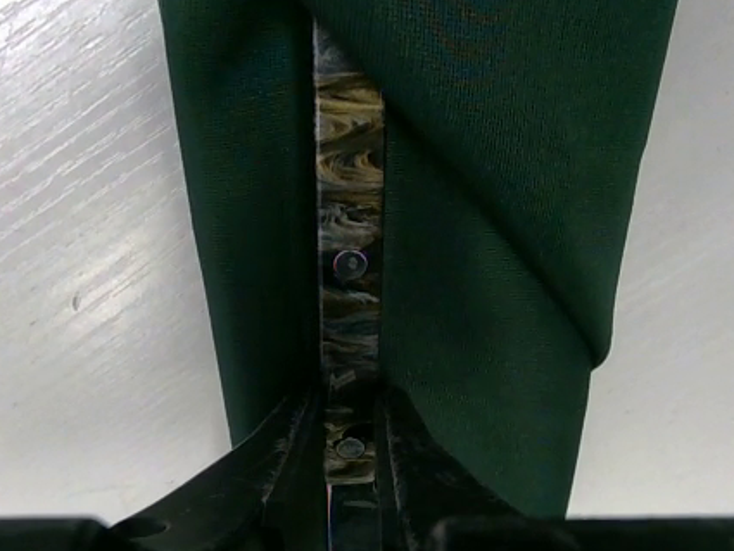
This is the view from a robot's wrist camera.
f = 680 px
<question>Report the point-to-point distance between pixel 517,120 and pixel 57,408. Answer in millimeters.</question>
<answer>117</answer>
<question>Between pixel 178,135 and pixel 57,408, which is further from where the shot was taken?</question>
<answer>pixel 57,408</answer>
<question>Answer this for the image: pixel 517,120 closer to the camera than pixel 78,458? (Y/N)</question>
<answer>Y.</answer>
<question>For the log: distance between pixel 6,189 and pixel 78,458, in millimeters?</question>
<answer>70</answer>
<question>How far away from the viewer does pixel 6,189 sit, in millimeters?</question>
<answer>124</answer>
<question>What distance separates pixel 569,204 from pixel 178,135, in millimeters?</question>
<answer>75</answer>
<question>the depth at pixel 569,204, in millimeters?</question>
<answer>134</answer>
